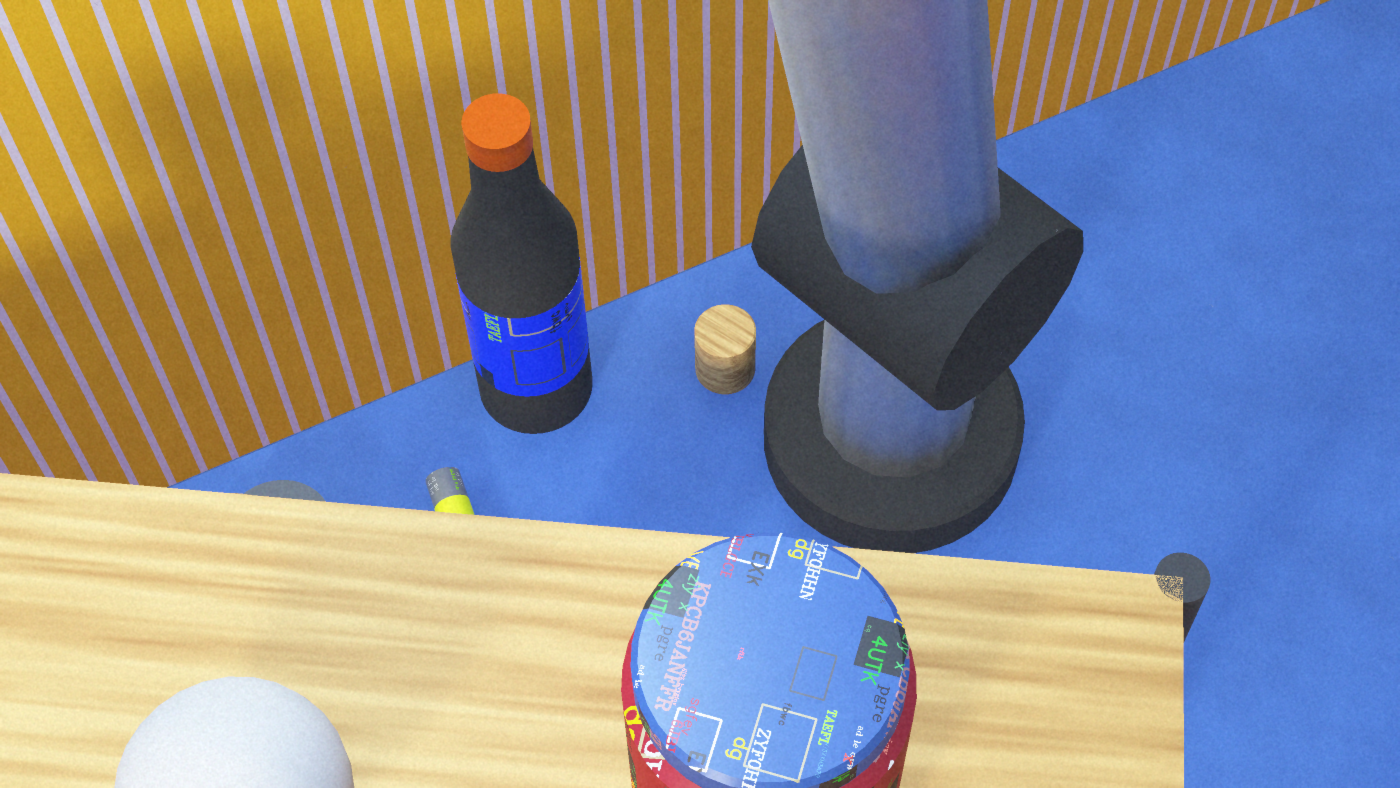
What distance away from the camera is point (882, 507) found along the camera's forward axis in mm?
1083

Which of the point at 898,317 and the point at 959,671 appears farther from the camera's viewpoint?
the point at 898,317

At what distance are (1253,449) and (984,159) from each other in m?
0.35

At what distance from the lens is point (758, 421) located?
1.15 metres

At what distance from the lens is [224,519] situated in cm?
76.8

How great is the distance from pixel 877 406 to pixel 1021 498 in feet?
0.43

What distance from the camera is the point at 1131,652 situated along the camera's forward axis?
74.0 centimetres

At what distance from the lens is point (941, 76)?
77.1 cm

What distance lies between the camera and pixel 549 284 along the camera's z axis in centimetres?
102.9

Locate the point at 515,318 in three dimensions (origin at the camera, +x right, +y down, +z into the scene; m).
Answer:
(-0.088, -0.036, 1.045)

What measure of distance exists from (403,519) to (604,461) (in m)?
0.37

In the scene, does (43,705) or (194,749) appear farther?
(43,705)

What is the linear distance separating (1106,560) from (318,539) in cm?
48.1

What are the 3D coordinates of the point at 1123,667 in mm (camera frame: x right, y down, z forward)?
(142, 92, 737)

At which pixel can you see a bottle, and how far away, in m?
(519, 277), 1.019 m

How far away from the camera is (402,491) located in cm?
112.9

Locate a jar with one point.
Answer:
(768, 672)

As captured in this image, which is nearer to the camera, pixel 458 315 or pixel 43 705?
pixel 43 705

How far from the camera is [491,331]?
1.06 metres
